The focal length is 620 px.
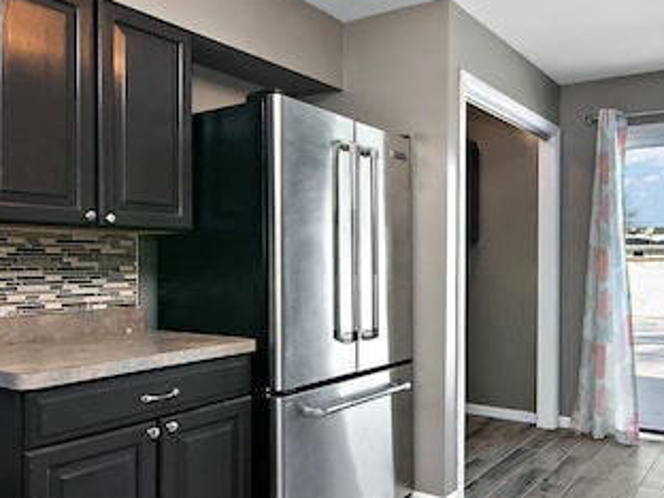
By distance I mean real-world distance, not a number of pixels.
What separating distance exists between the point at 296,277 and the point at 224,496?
33.1 inches

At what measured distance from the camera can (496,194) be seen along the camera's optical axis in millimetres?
4789

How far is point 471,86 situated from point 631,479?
2.35 metres

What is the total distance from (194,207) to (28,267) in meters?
0.64

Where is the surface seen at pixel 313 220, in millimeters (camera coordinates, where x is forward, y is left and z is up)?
(2563, 57, 113)

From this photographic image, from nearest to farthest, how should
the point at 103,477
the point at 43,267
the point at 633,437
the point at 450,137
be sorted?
the point at 103,477, the point at 43,267, the point at 450,137, the point at 633,437

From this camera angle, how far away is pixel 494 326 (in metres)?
4.78

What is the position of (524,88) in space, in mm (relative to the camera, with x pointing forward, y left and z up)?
(3868, -1238, 1020)

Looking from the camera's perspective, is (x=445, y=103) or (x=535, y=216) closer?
(x=445, y=103)

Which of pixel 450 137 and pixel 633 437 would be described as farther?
pixel 633 437

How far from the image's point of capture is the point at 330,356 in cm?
261

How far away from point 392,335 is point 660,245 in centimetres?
233

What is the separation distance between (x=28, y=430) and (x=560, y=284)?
11.9 ft

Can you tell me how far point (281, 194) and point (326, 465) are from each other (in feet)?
3.67

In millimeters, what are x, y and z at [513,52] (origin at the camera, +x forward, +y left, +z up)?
(3735, -1126, 1202)

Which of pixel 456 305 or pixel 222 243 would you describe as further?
pixel 456 305

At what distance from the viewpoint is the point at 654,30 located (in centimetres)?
333

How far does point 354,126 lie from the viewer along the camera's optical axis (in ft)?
9.06

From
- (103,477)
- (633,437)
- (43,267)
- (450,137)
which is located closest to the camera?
(103,477)

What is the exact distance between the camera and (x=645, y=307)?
13.6ft

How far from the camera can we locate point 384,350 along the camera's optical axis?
2886mm

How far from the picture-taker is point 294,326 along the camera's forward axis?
2.48 metres

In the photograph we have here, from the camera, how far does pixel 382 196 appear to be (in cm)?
290
